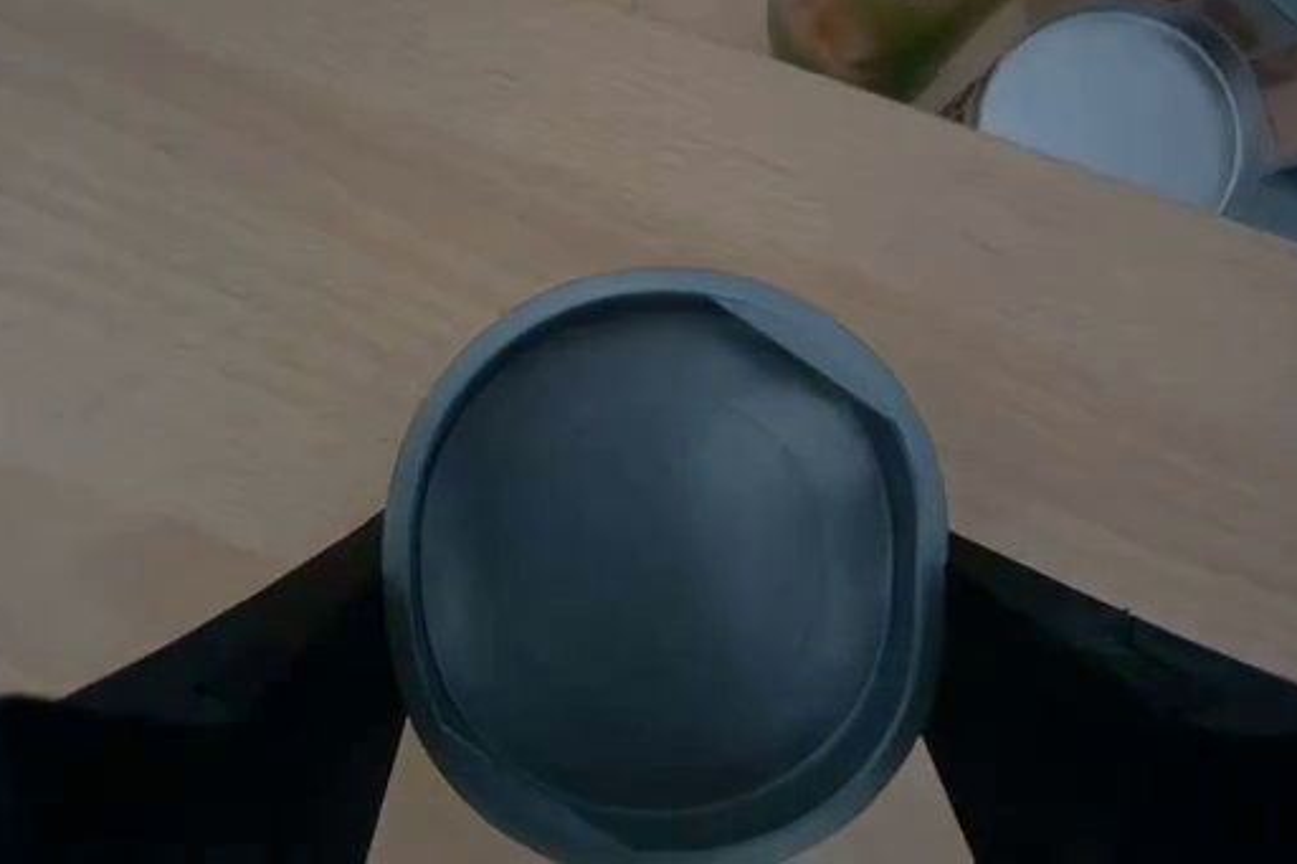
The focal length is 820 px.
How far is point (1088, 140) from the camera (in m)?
0.19
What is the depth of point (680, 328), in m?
0.09
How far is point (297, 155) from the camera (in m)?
0.15
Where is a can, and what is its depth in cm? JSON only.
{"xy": [1123, 89], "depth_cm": 19.4}
